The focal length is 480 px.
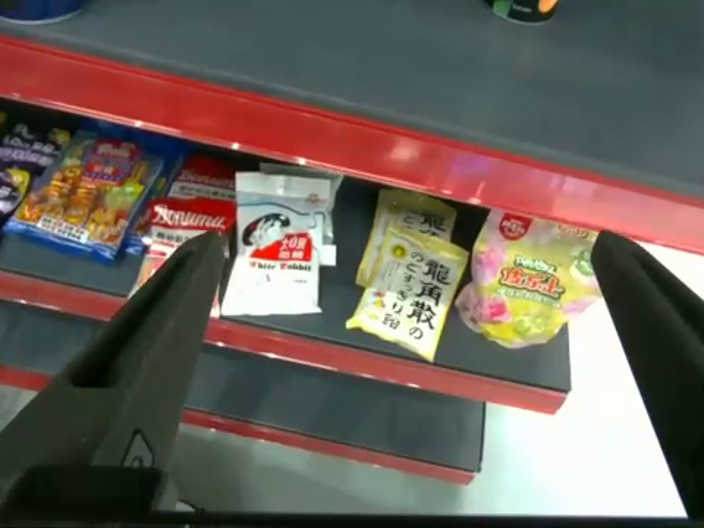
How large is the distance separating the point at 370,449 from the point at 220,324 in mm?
501

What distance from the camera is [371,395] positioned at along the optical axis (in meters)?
1.06

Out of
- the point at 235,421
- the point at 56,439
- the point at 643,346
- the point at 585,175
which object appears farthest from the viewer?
the point at 235,421

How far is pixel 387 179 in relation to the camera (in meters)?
0.34

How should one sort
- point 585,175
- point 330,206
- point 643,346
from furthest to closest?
point 330,206 > point 585,175 > point 643,346

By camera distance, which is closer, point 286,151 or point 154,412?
point 154,412

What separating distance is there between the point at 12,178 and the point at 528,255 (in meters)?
0.76

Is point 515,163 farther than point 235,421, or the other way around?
point 235,421

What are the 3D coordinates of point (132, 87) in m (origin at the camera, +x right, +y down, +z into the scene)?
(-0.145, -0.117, 0.323)

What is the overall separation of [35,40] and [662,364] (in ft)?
1.27

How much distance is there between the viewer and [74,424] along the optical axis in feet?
0.23

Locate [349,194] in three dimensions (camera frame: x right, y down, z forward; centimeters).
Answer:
(-0.3, -11.7, 81.1)

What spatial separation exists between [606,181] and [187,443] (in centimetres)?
103.6

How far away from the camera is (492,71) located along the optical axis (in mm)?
360

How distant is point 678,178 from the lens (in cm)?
31.8

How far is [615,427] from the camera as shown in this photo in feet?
3.82

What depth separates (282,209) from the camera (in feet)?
2.38

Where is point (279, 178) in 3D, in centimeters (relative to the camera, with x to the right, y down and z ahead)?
(-10.9, -13.0, 73.3)

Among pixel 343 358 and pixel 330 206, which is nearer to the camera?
pixel 343 358

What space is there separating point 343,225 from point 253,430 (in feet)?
1.69

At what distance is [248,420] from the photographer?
1016 millimetres

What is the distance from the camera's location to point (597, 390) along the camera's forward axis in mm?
1199

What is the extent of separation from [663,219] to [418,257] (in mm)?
430
